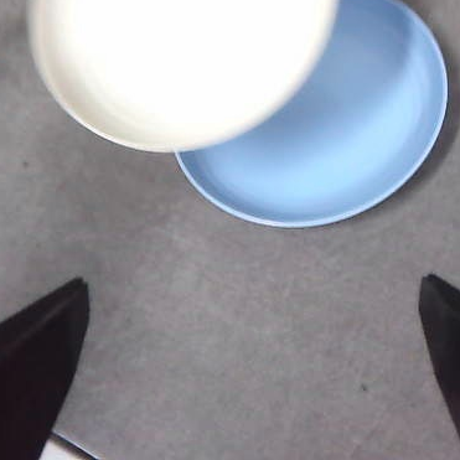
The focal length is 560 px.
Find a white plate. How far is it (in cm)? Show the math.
Location: (182, 1)
Edge pixels: (27, 8), (335, 8)
Size in the image = 335 - 27 = 308 px
Physical size ≈ 20.4 cm
Distance from the camera = focal length × physical size / size in the image = 560 × 20.4 / 308 = 37.1 cm
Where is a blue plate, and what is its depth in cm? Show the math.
Location: (344, 127)
Edge pixels: (242, 218), (428, 27)
Size in the image = √((428 - 242)² + (218 - 27)²) = 267 px
Physical size ≈ 18.8 cm
Distance from the camera = focal length × physical size / size in the image = 560 × 18.8 / 267 = 39.4 cm
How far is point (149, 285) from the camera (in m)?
0.392
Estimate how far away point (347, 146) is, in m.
0.397
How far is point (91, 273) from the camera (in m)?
0.407
